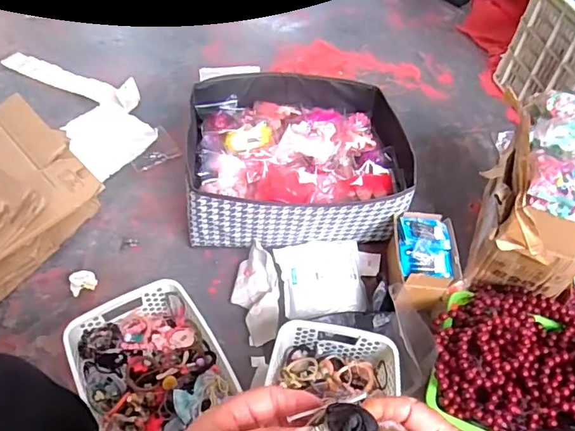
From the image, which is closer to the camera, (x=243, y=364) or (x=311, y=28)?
(x=243, y=364)

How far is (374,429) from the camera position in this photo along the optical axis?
294 millimetres

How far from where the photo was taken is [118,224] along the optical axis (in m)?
0.995

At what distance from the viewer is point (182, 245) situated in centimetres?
97.3

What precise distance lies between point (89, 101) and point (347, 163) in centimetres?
66.8

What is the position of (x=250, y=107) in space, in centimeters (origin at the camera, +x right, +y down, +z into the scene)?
(-8.1, -23.4, 105.5)

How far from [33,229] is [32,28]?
0.787m

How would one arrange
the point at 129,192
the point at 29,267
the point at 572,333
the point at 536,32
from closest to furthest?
the point at 572,333
the point at 29,267
the point at 129,192
the point at 536,32

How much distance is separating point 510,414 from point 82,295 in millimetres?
743

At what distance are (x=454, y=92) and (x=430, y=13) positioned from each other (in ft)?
1.357

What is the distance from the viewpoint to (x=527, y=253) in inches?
31.25

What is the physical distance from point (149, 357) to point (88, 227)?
1.126 feet

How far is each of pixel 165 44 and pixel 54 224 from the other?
697 millimetres

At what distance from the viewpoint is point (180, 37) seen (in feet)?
4.638

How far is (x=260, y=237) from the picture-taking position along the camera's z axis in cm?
91.9

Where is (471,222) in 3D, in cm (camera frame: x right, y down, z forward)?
(40.4, 1.5, 106.3)

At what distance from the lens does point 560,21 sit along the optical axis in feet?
3.774

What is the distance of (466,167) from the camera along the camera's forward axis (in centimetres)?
116.3

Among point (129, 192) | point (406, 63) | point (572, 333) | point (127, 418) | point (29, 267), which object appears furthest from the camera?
point (406, 63)

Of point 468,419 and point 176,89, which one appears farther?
point 176,89

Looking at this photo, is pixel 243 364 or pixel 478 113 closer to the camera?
pixel 243 364

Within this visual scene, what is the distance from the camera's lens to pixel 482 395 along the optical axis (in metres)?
0.732

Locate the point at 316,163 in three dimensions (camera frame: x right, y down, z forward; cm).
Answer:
(5.5, -10.0, 94.2)
